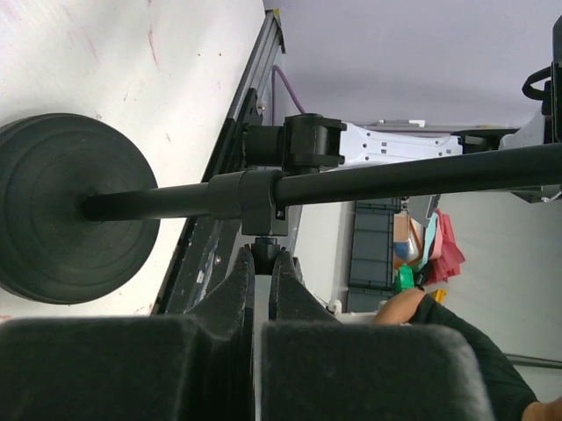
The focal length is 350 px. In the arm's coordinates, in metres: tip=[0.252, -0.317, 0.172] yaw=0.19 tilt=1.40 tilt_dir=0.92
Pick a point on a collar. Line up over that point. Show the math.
Collar: pixel (250, 189)
Where the gripper would land: (42, 243)
Gap right in the picture: about -0.025 m, after correcting for the viewing angle (in raw pixels, the point is right of the landing spot)
Gap up in the picture: about 0.032 m
Picture right, in the arm's axes = (cos(yaw), sin(yaw)) = (cos(0.19), sin(0.19)) = (0.982, 0.189)
Picture up, in the arm's axes = (-sin(yaw), cos(yaw)) = (-0.189, 0.982)
Move = gap right * picture right + gap up * picture up = -0.025 * (0.982, 0.189) + 0.032 * (-0.189, 0.982) = (-0.031, 0.027) m
Target = tip + move = (0.252, -0.317) + (-0.031, 0.027) = (0.221, -0.290) m
Distance to move = sqrt((-0.031)^2 + 0.027^2) = 0.041 m
Already lined up (within 0.02 m)? 0.041 >= 0.02, so no
